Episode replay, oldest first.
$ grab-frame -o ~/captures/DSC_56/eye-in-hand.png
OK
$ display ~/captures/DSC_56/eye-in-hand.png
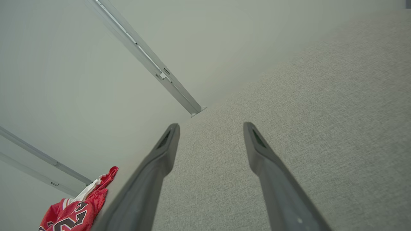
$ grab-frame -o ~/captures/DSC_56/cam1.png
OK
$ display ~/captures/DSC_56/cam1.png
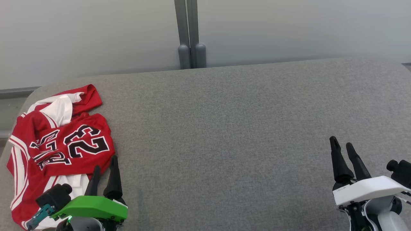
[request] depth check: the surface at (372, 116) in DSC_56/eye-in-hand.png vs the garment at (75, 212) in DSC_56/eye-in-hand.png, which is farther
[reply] The garment at (75, 212) in DSC_56/eye-in-hand.png.
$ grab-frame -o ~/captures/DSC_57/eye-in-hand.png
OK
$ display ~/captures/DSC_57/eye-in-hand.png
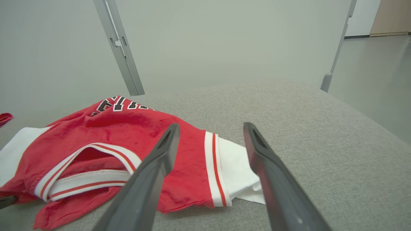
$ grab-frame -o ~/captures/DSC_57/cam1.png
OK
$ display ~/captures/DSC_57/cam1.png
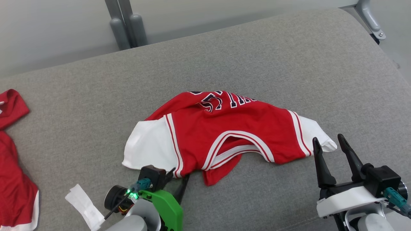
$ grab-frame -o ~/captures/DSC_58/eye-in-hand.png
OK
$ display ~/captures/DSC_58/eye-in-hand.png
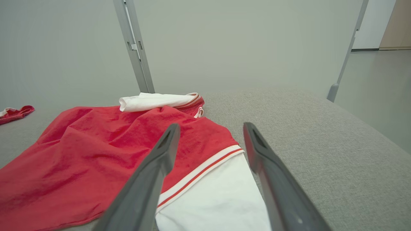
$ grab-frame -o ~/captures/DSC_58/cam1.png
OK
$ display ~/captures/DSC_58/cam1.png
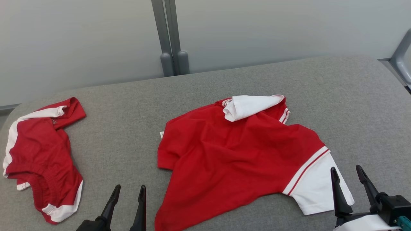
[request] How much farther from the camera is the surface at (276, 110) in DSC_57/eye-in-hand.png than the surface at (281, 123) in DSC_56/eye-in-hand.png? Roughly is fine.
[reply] 8 centimetres.
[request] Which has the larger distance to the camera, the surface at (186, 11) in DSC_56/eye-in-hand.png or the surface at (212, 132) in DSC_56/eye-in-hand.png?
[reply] The surface at (186, 11) in DSC_56/eye-in-hand.png.
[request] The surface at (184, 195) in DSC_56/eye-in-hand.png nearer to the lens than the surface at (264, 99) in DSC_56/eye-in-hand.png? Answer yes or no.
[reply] Yes.
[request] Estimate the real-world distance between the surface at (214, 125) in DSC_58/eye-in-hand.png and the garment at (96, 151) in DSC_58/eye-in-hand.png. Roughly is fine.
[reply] 19 centimetres.
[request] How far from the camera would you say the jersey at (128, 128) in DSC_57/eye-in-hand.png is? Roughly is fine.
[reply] 23 centimetres.
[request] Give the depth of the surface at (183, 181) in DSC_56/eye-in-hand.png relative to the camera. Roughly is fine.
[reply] 29 centimetres.
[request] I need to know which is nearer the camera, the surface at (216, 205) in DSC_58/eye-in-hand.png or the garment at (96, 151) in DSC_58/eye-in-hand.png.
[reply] The surface at (216, 205) in DSC_58/eye-in-hand.png.
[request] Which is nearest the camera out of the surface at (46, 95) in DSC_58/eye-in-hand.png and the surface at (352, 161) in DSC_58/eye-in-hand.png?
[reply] The surface at (352, 161) in DSC_58/eye-in-hand.png.
